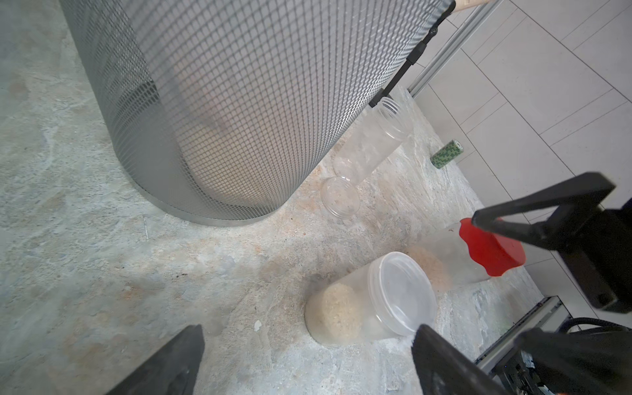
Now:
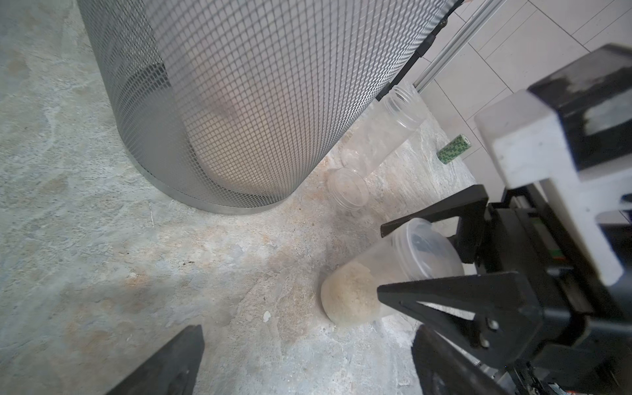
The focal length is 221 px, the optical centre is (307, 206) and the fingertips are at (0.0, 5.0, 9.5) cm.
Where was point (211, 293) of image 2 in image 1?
[204, 304]
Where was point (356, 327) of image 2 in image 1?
[345, 336]
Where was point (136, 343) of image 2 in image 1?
[130, 354]
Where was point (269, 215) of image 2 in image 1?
[261, 225]
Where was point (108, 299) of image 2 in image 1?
[104, 312]
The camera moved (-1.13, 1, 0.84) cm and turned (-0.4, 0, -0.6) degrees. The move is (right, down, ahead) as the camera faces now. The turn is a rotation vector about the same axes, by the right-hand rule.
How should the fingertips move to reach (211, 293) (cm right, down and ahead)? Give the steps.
In image 1: (204, 304)
Lens distortion: small
Without the rotation = (204, 304) rotated by (0.4, 0, 0.6) degrees = (203, 301)
Disparity in x = 203 - 211 = -8 px, too small to triangulate
Depth ~ 19.0 cm
Right of the camera ~ -8.2 cm
Down from the camera ~ 7.0 cm
Offset = (right, down, depth) - fingertips = (-8.2, 7.0, 19.0) - (0.0, 5.0, 9.5) = (-8.2, 2.0, 9.5) cm
Would closing now pinch that exact spot? no
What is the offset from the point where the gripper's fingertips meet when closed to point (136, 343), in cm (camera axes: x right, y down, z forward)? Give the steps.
In image 1: (130, 354)
Lens distortion: small
Without the rotation = (130, 354) rotated by (0.4, 0, 0.6) degrees = (129, 350)
Disparity in x = 129 - 136 = -7 px, too small to triangulate
Depth ~ 15.5 cm
Right of the camera ~ -12.0 cm
Down from the camera ~ 9.0 cm
Offset = (right, down, depth) - fingertips = (-12.0, 9.0, 15.5) - (0.0, 5.0, 9.5) = (-12.0, 4.0, 6.0) cm
Would closing now pinch that exact spot? no
